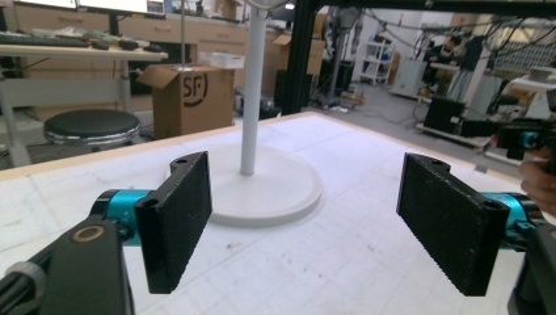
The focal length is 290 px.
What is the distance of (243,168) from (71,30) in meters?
1.747

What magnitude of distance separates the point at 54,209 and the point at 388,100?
15.583ft

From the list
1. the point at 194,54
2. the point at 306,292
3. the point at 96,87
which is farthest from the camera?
the point at 194,54

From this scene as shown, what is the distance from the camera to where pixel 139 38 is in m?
2.266

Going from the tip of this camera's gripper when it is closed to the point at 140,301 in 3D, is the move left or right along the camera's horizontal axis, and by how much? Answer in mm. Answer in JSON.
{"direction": "left", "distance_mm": 112}

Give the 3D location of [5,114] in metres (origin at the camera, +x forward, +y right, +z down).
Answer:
(1.511, -1.455, -0.229)

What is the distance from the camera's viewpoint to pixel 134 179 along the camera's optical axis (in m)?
0.362

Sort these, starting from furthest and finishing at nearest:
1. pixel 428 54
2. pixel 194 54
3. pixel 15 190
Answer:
pixel 428 54, pixel 194 54, pixel 15 190

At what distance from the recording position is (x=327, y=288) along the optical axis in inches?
9.60

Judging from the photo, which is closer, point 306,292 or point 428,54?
point 306,292

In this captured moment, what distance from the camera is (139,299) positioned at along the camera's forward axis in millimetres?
211

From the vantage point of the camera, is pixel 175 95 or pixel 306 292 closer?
pixel 306 292

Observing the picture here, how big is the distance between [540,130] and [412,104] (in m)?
4.527

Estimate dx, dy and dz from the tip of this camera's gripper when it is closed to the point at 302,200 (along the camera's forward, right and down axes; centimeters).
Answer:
(23.3, 2.0, 4.4)

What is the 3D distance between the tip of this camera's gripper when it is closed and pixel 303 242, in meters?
0.198

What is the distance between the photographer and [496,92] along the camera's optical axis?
2.859 m

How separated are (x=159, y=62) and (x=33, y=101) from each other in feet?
3.411

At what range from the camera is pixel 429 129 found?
2913mm

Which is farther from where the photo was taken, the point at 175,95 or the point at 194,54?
the point at 194,54

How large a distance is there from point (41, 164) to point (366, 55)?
5.293 meters

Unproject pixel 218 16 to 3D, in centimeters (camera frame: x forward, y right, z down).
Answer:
(292.2, -61.7, -145.5)

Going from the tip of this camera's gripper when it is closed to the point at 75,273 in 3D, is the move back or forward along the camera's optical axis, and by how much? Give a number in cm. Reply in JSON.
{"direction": "back", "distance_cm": 6.3}

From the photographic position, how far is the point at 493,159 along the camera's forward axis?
2549 mm

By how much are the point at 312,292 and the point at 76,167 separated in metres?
0.336

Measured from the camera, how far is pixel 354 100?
3.987m

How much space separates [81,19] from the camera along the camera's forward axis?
1811mm

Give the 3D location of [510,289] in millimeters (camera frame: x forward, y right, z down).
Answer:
(270, 222, 126)
